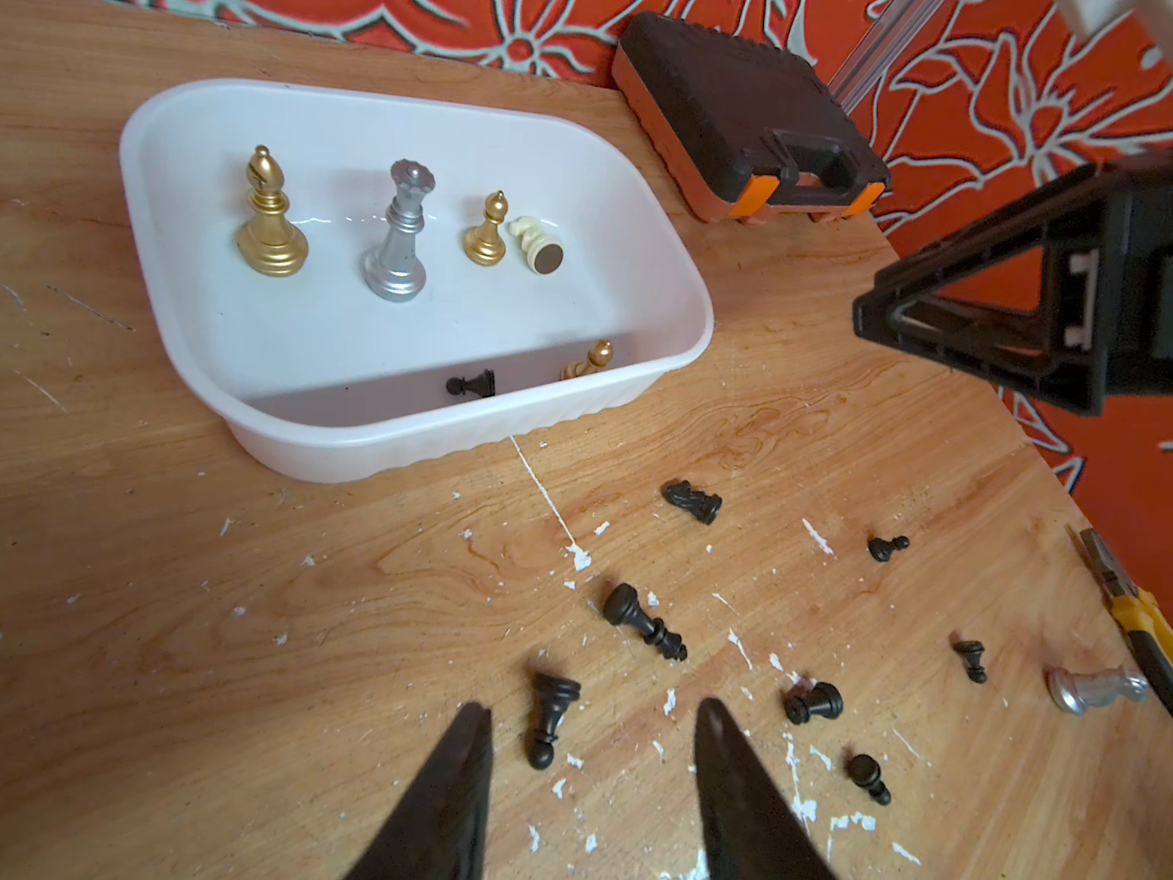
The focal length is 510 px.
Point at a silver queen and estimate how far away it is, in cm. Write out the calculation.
Location: (398, 234)
Edge pixels: (391, 301), (404, 159)
Apparent span = sqrt((404 - 391)^2 + (301 - 159)^2) = 143 px
True span ≈ 6.6 cm
Distance = focal length * true span / apparent span = 510 * 6.6 / 143 = 23.5 cm
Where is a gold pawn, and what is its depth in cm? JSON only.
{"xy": [487, 230], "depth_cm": 29.3}
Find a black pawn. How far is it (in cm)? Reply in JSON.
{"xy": [553, 716], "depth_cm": 20.5}
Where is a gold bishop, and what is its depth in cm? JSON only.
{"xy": [268, 215], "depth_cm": 22.7}
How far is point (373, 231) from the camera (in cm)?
28.0
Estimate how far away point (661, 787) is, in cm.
22.3
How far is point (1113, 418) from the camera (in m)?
0.54
